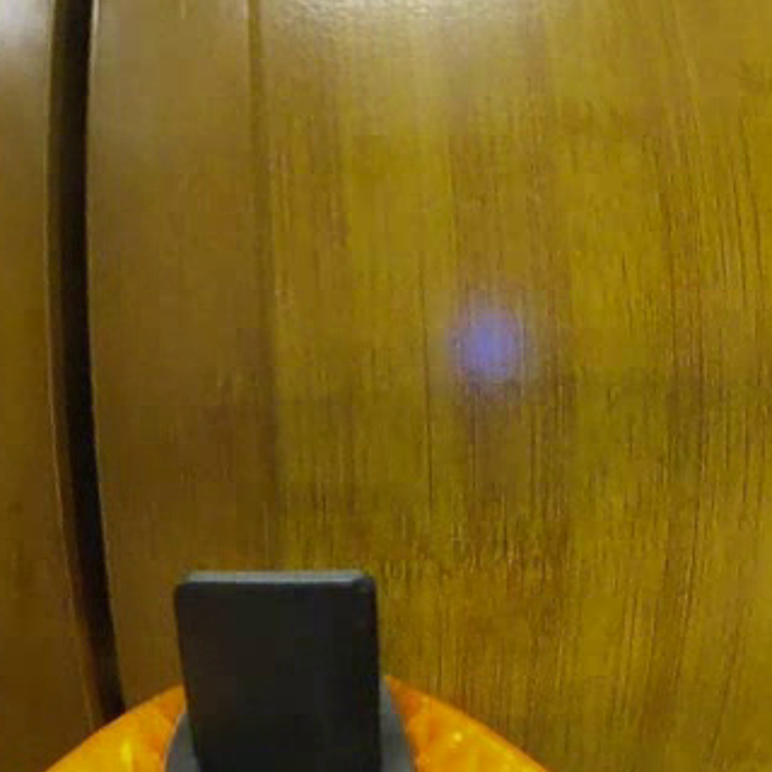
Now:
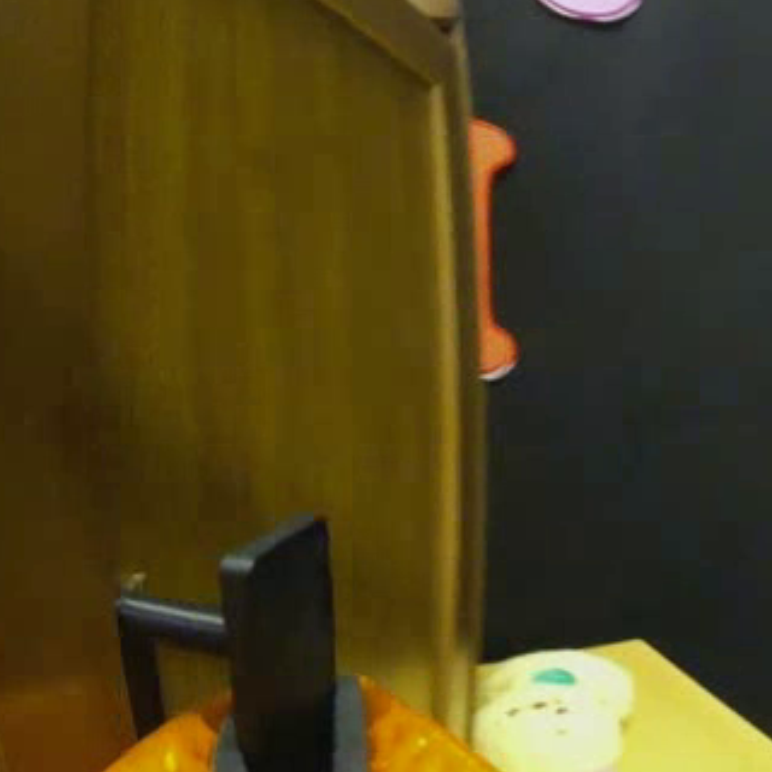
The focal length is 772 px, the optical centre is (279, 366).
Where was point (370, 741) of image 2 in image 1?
on the gripper
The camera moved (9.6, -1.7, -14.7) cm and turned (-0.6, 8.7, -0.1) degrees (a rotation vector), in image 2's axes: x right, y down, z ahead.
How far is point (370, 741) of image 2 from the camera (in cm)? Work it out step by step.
Same point in image 1: it moves with the camera, so can't triangulate
Depth by eye: about 11.1 cm
